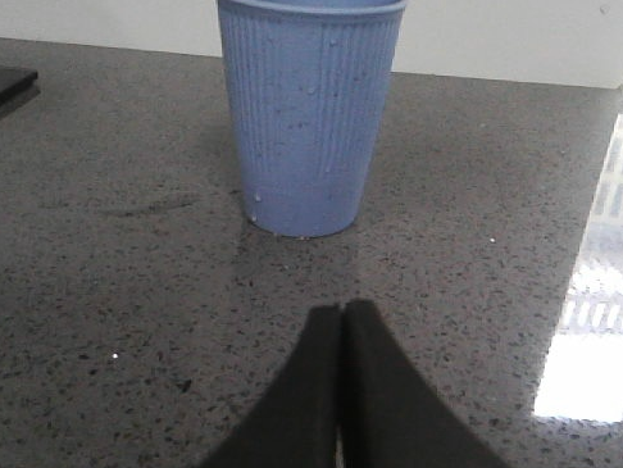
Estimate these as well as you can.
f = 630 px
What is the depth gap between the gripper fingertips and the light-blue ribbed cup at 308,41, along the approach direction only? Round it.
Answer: 6 in along the approach axis.
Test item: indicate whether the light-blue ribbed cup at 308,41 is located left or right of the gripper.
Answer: My answer: left.
